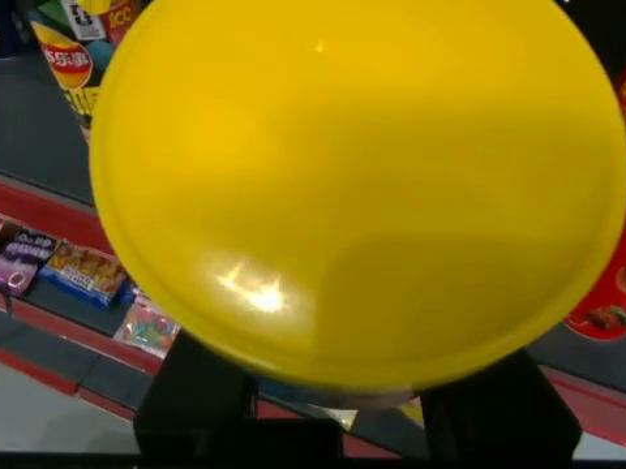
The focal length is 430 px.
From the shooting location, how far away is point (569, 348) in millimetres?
312

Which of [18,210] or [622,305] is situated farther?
[18,210]

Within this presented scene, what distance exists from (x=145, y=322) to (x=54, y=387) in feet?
1.947

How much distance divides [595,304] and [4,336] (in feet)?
4.478

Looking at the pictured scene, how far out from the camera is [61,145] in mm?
432

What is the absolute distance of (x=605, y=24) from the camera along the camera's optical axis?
0.395m

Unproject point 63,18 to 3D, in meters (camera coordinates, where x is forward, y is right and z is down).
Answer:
(0.228, -0.137, -0.118)

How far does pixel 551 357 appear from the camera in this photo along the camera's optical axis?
1.015ft

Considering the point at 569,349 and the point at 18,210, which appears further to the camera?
the point at 18,210

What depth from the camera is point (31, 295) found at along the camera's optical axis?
76.7 cm

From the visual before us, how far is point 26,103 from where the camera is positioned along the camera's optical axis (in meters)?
0.476

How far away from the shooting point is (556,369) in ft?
1.002

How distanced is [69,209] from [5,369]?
3.589 feet

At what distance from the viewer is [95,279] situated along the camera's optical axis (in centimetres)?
75.5

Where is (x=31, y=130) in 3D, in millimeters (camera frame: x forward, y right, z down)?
(446, -301, -111)

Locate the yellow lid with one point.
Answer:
(356, 183)

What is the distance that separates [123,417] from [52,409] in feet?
0.789
